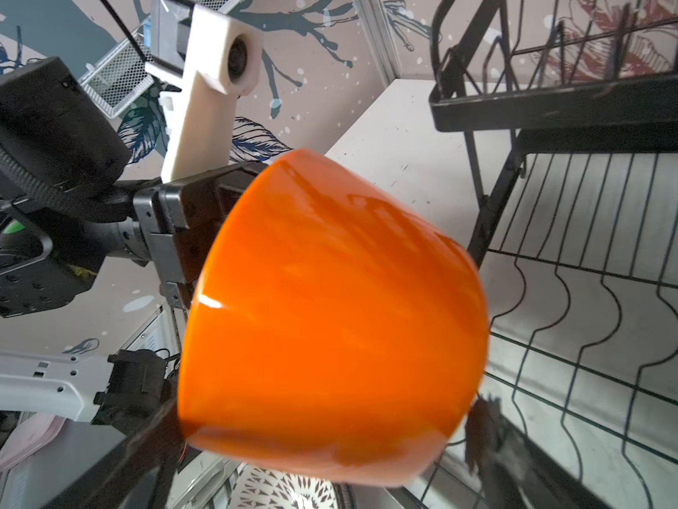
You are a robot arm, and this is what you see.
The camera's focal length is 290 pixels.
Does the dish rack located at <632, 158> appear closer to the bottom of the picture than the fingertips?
No.
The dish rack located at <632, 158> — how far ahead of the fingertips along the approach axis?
0.249 m.
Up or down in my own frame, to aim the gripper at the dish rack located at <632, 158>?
Up.
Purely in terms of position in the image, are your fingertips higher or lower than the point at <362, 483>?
Higher.
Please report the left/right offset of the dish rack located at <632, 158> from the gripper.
Right 0.330 m.
